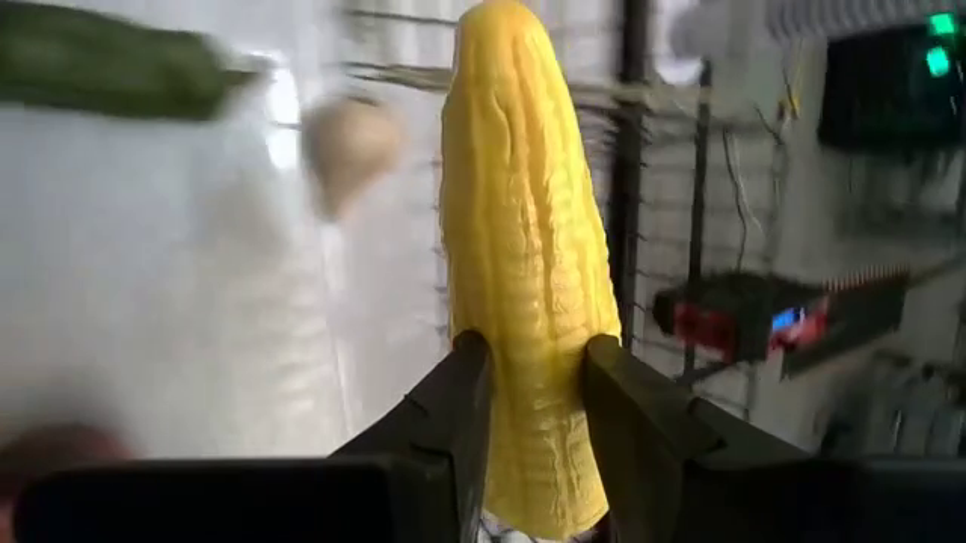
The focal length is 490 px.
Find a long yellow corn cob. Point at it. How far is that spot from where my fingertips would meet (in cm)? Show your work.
Where the fingertips would meet: at (533, 356), depth ~ 10.9 cm
Long yellow corn cob: at (521, 227), depth ~ 9.7 cm
Forward = object depth - fingertip depth = 9.7 - 10.9 = -1.2 cm
Right of the fingertips ~ -0.3 cm
Down from the fingertips ~ -2.8 cm
Total distance = sqrt(forward**2 + right**2 + down**2) = sqrt((-1.2)**2 + (-0.3)**2 + (-2.8)**2) = 3.1 cm
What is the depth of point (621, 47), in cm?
39.1
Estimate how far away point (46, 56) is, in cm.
19.3
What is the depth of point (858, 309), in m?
2.998
